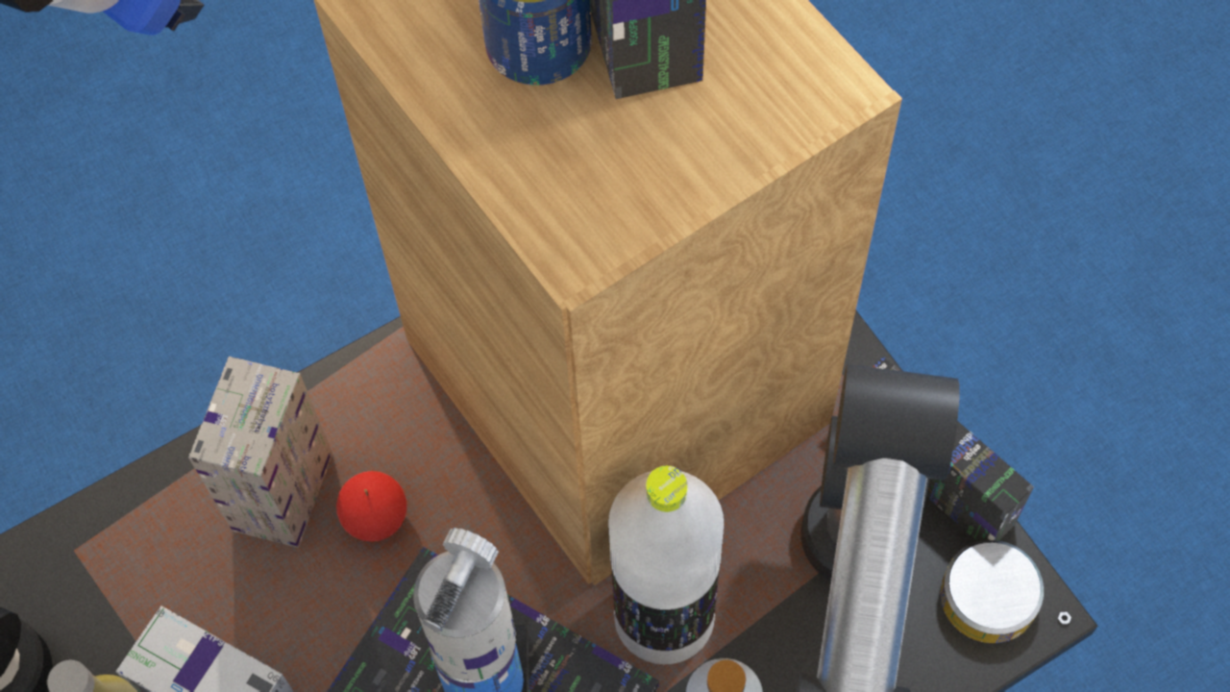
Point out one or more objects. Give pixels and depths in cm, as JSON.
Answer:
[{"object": "bolt", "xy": [458, 573], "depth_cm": 129.4}]

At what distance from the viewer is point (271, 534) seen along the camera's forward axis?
163.0 centimetres

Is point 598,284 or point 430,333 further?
point 430,333

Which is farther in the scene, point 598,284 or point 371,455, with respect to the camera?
point 371,455

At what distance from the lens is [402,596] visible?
1.603m

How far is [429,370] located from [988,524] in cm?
53.1

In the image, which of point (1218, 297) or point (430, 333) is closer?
point (430, 333)

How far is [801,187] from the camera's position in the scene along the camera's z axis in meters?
1.219

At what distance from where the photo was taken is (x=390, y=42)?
4.052 ft

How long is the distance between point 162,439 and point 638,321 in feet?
4.666

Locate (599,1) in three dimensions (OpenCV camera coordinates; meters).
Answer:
(-0.010, -0.222, 1.181)

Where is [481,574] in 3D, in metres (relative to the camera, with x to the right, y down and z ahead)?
(-0.096, 0.164, 1.321)

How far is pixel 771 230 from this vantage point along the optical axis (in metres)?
1.243

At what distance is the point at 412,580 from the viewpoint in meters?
1.609

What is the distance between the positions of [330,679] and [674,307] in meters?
0.552

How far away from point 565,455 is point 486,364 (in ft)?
0.382

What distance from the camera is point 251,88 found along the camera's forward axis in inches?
107.75

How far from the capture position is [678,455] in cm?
149.0
